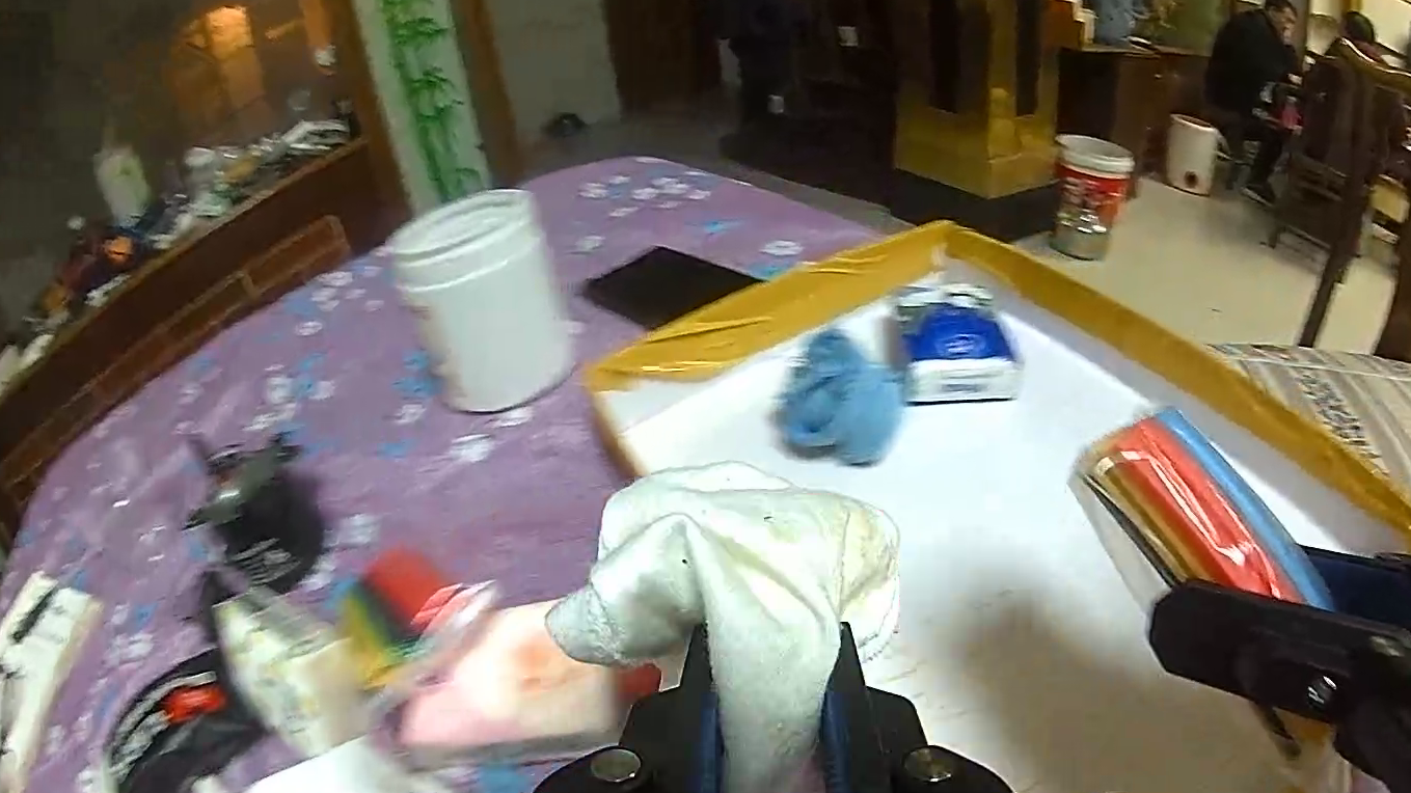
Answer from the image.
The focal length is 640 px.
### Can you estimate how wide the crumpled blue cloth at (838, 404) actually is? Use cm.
4.9

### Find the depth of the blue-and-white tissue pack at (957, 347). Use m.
0.265

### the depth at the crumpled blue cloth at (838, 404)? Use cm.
24.3

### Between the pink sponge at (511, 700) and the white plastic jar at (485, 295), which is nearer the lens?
pink sponge

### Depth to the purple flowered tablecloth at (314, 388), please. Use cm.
35.9

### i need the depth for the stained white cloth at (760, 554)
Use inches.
4.4

